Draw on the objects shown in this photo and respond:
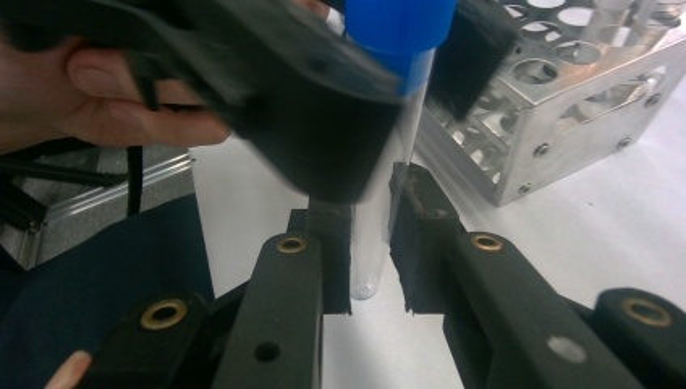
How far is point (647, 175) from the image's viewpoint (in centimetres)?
20.0

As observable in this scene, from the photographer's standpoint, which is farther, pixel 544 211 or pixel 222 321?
pixel 544 211

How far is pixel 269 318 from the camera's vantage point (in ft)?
0.179

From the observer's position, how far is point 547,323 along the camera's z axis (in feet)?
0.172

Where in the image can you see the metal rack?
(567, 122)

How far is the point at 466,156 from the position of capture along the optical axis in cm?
22.1

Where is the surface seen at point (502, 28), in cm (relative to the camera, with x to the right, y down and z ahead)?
(3.0, -3.1, 6.6)

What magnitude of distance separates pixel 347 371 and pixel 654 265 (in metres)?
0.157

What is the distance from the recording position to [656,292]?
16.2 centimetres

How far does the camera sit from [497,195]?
7.79 inches

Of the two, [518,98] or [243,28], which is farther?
[518,98]

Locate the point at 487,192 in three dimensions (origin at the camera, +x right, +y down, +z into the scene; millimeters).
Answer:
(85, -1, 206)

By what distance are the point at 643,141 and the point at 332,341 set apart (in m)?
0.220

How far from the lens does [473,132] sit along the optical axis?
200mm

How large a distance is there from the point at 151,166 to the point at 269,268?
1.318 m

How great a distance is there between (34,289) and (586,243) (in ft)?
1.193

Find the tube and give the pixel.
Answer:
[389,162]

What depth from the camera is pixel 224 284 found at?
20.1 cm

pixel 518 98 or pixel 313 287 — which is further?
pixel 518 98
